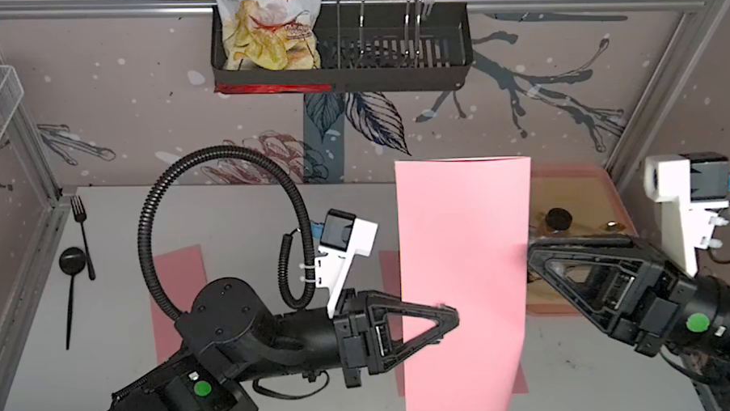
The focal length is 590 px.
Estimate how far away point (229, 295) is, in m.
0.48
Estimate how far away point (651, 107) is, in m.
1.10
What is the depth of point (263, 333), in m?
0.48
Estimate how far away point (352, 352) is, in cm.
48.9
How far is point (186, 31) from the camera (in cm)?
102.7
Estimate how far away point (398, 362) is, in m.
0.52
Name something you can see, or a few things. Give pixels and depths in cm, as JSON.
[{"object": "pink paper sheet", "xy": [175, 273], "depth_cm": 110.3}, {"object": "black ladle spoon", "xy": [73, 261], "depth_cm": 110.9}, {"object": "black fork", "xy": [81, 214], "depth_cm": 119.4}]
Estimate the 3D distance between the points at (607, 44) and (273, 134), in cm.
64.2
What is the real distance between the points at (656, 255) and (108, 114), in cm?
99.4
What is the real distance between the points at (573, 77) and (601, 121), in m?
0.14
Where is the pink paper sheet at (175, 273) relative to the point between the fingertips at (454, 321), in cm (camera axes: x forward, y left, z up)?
58.2, 37.4, 0.4
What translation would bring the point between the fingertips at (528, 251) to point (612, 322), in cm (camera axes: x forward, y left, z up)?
-3.2, -5.1, -5.3
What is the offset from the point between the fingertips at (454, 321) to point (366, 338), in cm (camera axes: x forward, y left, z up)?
-0.8, 7.9, -1.4
